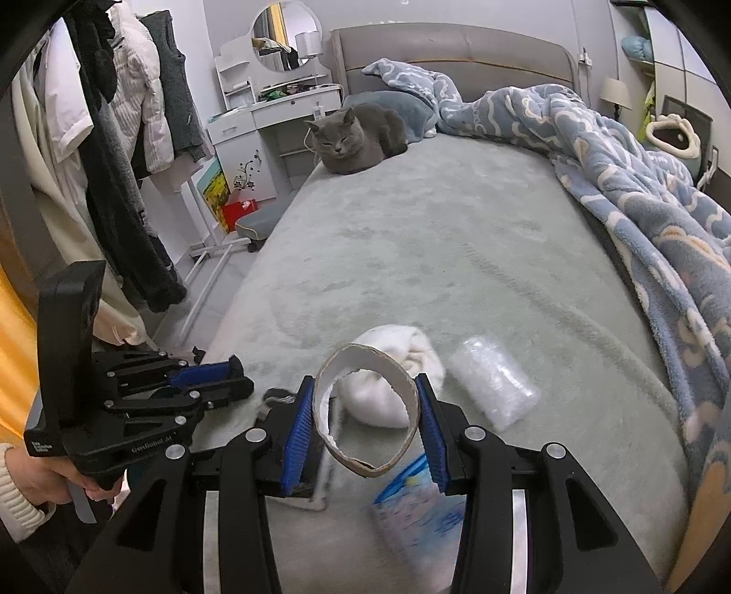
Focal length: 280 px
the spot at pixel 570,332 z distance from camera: 192 mm
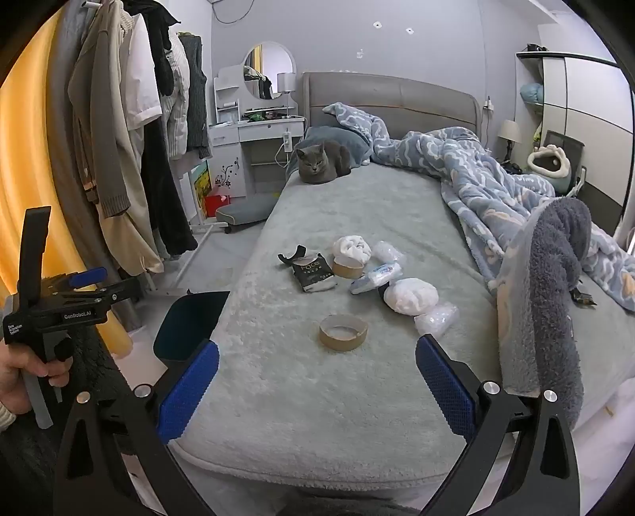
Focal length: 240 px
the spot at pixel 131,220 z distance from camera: 597 mm
